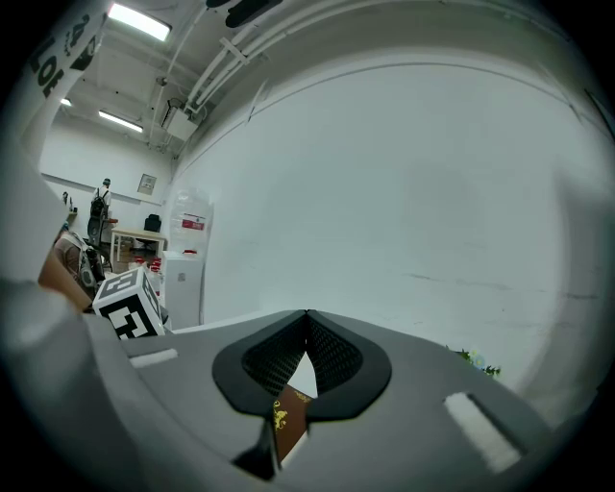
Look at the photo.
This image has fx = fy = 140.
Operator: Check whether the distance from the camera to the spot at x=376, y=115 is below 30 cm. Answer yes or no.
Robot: No.
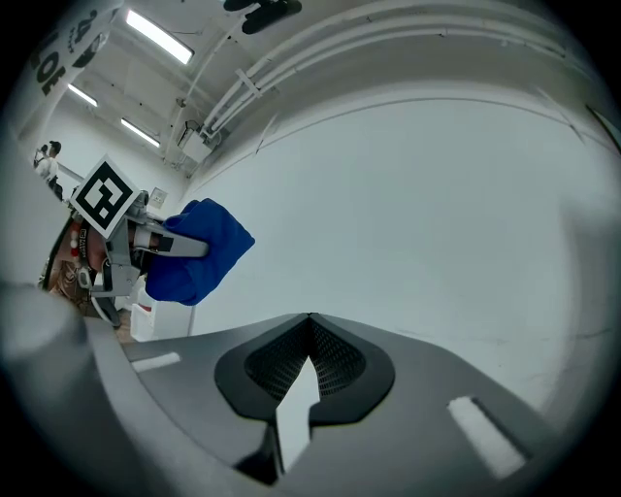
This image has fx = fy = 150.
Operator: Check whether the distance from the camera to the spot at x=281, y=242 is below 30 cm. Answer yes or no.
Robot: No.
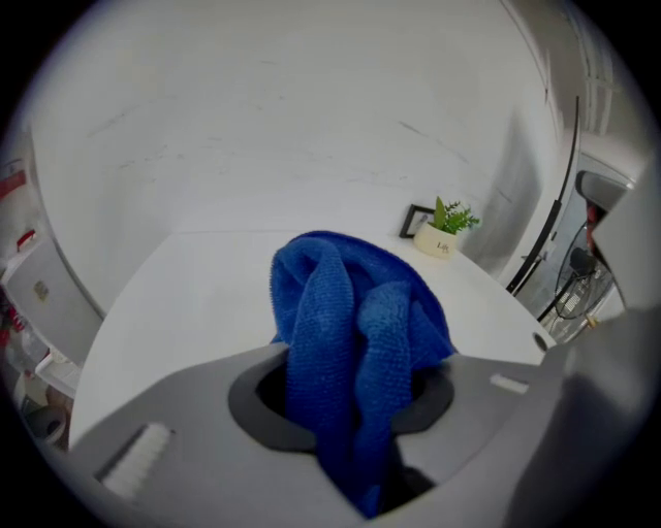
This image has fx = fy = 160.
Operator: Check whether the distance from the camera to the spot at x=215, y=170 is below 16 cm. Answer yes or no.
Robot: No.
